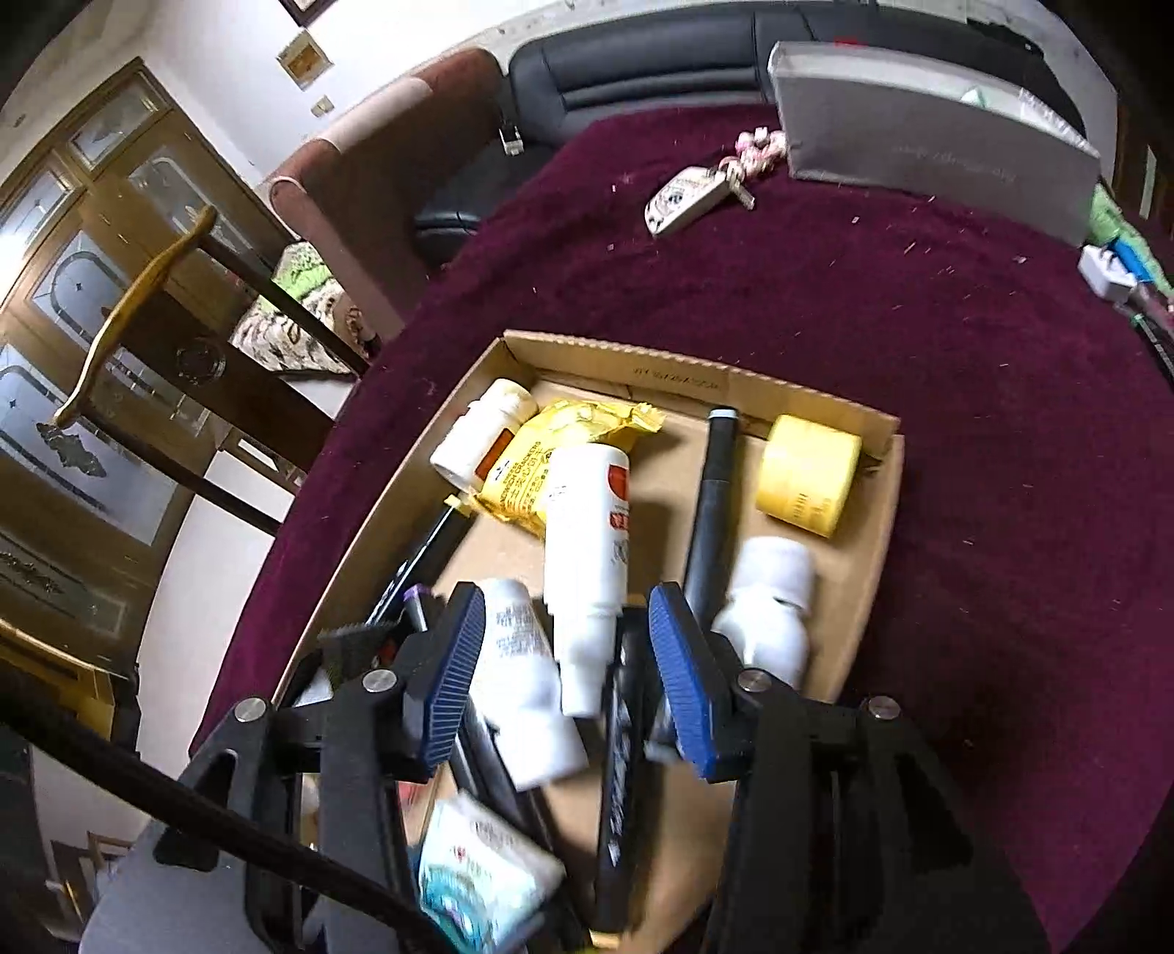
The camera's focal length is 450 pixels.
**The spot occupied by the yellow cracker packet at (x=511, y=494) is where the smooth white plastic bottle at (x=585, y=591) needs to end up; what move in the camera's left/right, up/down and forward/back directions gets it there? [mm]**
30 millimeters left, then 33 millimeters up, then 36 millimeters forward

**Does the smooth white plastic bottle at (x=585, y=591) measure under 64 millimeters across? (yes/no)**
Yes

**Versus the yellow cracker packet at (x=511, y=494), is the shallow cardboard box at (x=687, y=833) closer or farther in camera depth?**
Closer

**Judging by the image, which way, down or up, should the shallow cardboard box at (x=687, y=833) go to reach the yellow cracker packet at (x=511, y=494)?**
Up

